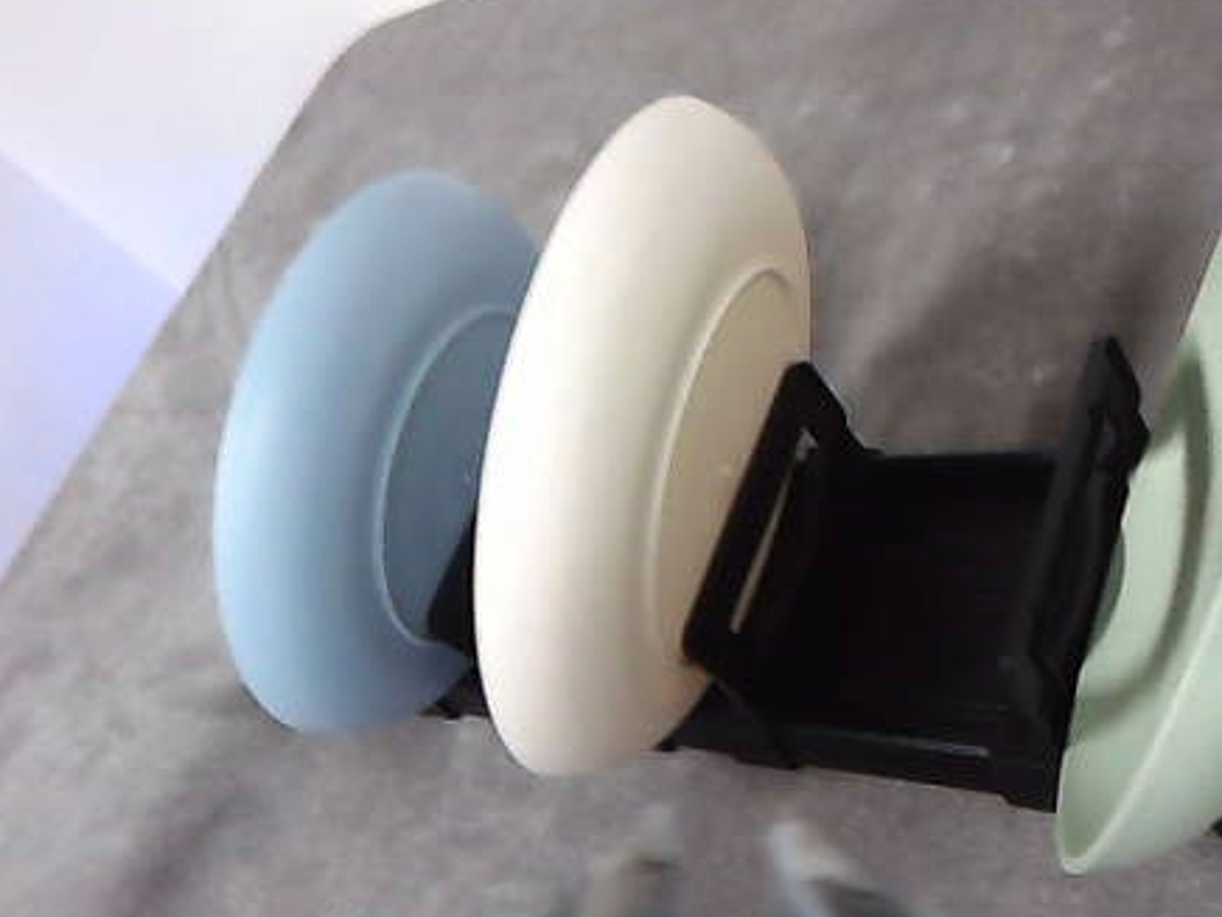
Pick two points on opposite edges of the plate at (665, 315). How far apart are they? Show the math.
Real size ≈ 17.7 cm
Opposite edges: (533, 766), (729, 117)
Size in the image = √((729 - 533)² + (766 - 117)²) = 678 px
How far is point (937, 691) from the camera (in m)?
0.397
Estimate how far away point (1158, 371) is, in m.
0.416
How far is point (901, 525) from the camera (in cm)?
43.8
